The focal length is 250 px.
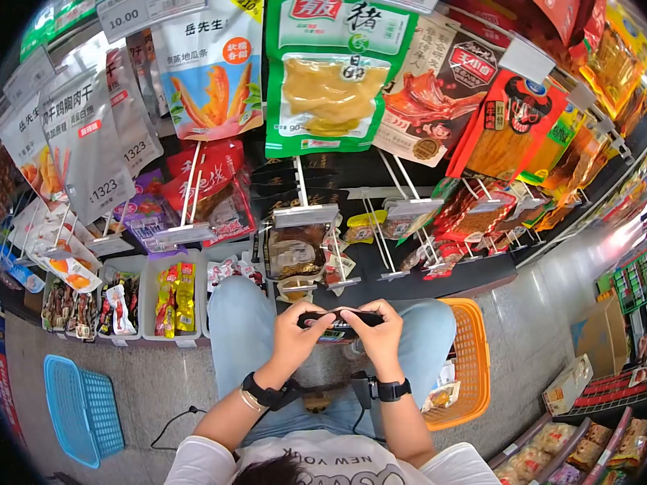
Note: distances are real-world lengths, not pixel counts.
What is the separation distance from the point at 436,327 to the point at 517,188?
406mm

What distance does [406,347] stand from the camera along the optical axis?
1.549 ft

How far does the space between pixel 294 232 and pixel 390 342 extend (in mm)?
239

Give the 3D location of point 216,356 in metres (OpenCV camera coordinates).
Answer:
(-0.235, 0.245, 0.464)

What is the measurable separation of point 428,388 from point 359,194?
573 mm

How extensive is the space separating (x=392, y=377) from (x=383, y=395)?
0.037 m

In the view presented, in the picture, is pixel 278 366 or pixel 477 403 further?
pixel 477 403

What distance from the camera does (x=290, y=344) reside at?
1.132ft

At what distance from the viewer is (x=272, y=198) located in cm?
38.2

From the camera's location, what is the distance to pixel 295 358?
0.344m

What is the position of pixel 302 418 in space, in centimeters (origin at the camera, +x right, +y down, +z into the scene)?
(-5.2, 37.4, 43.5)

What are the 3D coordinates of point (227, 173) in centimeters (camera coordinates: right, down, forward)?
(-17.7, -12.7, 42.5)

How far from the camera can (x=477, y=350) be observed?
69.7 cm

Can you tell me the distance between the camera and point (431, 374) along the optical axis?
17.27 inches

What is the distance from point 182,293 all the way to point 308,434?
0.639 metres

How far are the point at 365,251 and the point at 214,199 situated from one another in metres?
0.705

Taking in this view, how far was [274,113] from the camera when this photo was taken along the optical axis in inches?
10.85

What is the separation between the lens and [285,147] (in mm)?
309

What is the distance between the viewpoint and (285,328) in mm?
355
